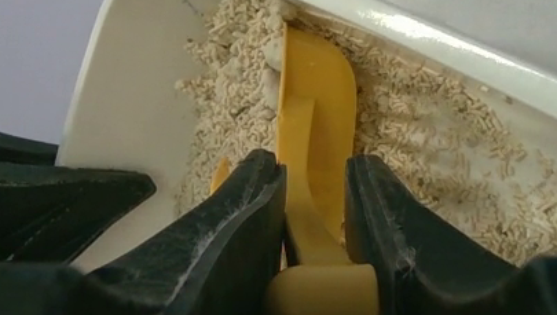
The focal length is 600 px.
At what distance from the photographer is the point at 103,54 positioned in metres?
0.288

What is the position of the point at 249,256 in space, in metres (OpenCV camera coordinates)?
(-0.004, 0.015, 0.097)

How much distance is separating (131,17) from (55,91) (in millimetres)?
504

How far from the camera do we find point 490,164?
0.228m

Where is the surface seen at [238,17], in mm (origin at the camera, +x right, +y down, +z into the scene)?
(-18, -64, 268)

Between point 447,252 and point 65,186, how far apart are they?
244 mm

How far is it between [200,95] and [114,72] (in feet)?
0.139

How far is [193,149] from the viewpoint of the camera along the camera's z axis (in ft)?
1.066

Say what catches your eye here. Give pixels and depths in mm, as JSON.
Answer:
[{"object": "scoop", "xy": [315, 106], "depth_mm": 206}, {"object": "box", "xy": [109, 24], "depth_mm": 278}]

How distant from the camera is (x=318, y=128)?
0.668 ft

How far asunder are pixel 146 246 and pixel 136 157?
0.778 ft

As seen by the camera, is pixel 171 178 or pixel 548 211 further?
pixel 171 178

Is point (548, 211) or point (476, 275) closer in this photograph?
point (476, 275)

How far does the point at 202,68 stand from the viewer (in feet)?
0.969

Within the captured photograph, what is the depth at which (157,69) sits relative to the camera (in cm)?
29.8

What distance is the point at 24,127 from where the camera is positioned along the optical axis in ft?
2.400

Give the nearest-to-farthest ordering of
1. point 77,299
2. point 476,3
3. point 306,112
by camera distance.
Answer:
point 77,299, point 306,112, point 476,3

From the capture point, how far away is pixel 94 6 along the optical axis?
738mm
